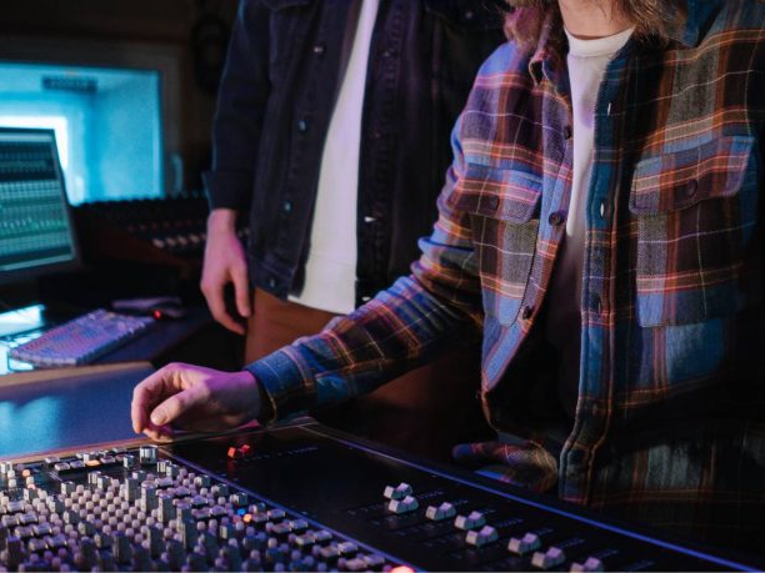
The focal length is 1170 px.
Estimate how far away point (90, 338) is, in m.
2.42
